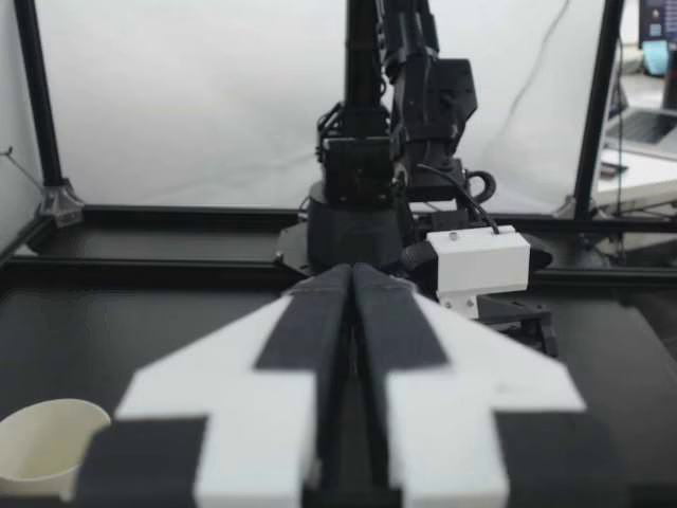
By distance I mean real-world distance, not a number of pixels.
(1) I want to know how far the spot at pixel (60, 250) is from the spot at pixel (291, 68).
Solution: 310 millimeters
(2) What's the depth of the spot at pixel (290, 50) in this frame?
Solution: 735 millimeters
(3) Which sits further from the lens, the spot at pixel (527, 66) or the spot at pixel (184, 277)?
Solution: the spot at pixel (527, 66)
(4) depth of the spot at pixel (60, 250)
Solution: 680 millimeters
